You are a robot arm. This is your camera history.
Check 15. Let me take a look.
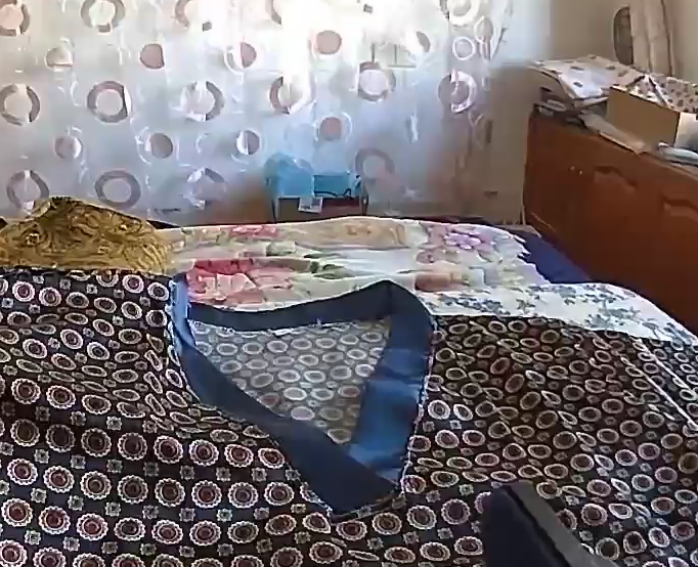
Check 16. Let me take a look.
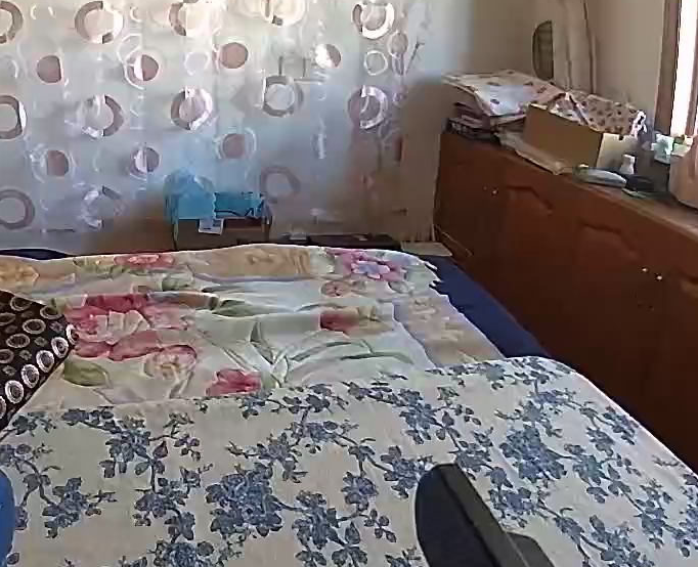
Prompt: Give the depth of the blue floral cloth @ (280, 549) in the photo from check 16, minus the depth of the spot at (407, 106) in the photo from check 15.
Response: -1.9 m

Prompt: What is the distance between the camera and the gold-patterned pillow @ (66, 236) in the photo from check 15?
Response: 0.5 m

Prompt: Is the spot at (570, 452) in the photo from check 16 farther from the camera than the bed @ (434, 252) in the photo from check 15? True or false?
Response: false

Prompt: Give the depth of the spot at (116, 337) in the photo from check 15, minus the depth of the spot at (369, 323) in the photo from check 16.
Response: -0.9 m

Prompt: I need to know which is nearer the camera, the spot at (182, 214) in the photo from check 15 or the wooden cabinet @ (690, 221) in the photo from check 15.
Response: the wooden cabinet @ (690, 221) in the photo from check 15

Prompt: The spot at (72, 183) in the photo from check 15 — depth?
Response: 2.1 m

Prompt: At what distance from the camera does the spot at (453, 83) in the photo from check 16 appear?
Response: 2.2 m

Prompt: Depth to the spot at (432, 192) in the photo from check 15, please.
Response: 2.4 m

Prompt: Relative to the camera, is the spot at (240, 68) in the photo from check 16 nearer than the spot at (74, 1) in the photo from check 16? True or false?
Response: false

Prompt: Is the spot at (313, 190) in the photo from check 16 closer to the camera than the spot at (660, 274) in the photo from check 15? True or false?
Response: false

